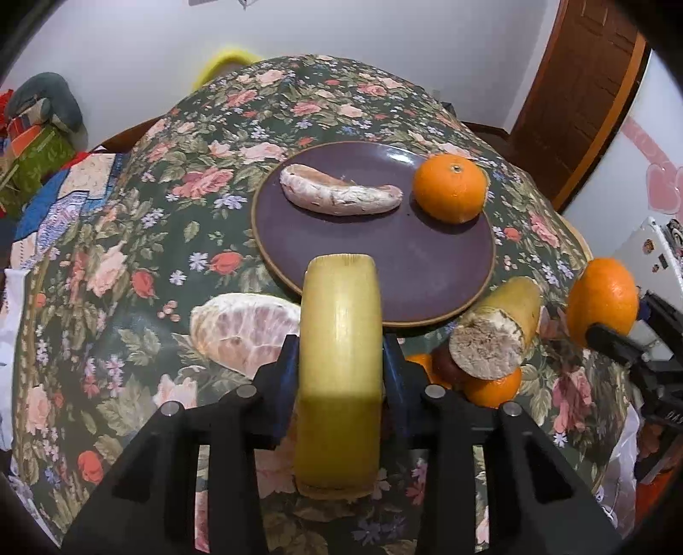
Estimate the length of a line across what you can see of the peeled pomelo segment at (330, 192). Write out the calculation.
True size ≈ 9.5 cm
Edges: (279, 181), (395, 208)
Size in pixels = √((395 - 279)² + (208 - 181)²) = 119 px
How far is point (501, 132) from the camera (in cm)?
175.7
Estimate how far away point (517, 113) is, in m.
1.509
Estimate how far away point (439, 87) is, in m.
1.325
